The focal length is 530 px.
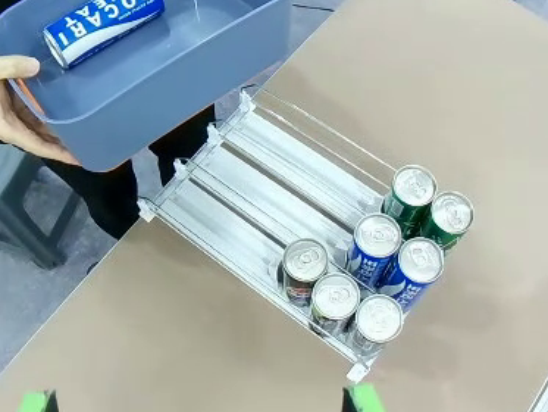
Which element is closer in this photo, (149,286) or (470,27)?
(149,286)

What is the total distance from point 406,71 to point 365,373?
48.3cm

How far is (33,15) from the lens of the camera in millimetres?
483

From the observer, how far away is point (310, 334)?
66.7cm

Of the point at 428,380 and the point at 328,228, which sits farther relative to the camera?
the point at 328,228

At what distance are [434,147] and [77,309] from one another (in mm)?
571

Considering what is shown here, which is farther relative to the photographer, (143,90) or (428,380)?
(428,380)

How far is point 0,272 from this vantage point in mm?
1627

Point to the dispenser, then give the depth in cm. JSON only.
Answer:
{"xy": [244, 178], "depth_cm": 75.3}

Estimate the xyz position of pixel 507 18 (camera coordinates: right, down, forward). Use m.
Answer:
(0.449, -0.353, 0.894)

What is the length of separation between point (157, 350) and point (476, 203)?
1.622 feet

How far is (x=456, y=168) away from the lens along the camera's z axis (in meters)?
0.762

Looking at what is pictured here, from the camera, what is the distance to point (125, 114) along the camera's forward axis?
44.5cm

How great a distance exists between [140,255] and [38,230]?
94.0 centimetres

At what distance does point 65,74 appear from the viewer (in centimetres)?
52.9

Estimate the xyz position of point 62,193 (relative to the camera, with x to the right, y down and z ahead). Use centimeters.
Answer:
(-70.7, -4.7, 167.3)

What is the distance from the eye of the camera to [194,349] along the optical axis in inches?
25.96

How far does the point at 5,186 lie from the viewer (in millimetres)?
1297
